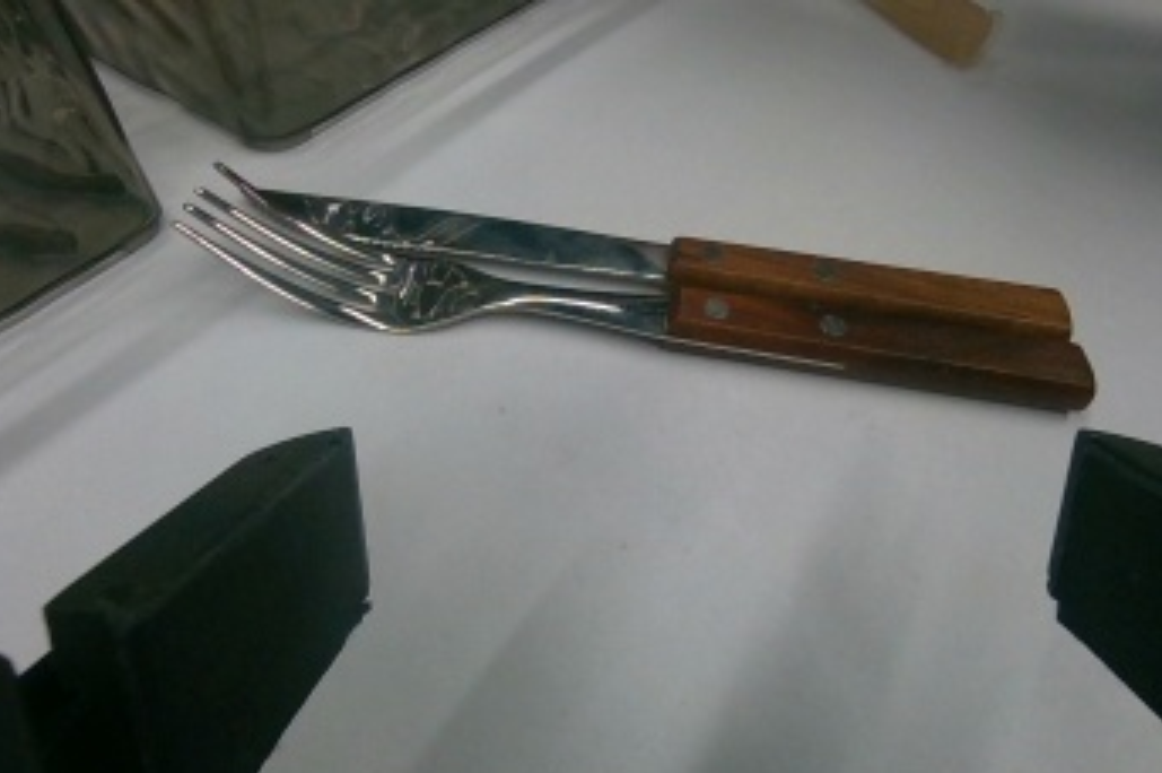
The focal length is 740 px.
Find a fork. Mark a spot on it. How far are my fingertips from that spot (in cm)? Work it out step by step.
Where the fingertips would meet: at (703, 456), depth ≈ 11.4 cm
Fork: at (398, 293), depth ≈ 16.8 cm
Forward = object depth - fingertip depth = 16.8 - 11.4 = 5.4 cm
Right of the fingertips ≈ -6.5 cm
Down from the fingertips ≈ -3.4 cm
Straight-line distance = sqrt(forward^2 + right^2 + down^2) = sqrt(5.4^2 + (-6.5)^2 + (-3.4)^2) = 9.1 cm
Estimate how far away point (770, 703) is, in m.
0.125
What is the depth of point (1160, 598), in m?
0.070
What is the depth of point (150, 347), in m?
0.155
